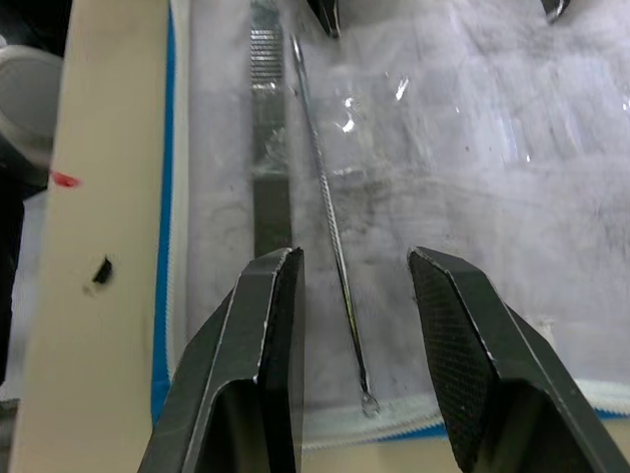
Checking: how far is the thin probe at pixel (329,212) from my camera right now? [centimetres] Return JSON. -> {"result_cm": 11.4}
Say whether the flat ridged handle at pixel (271,187) is located less than 20 cm from the camera that shot this. Return JSON. -> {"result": true}
Which is at less depth: the surface at (509,327) or the surface at (462,86)? Return JSON. -> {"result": "surface at (509,327)"}
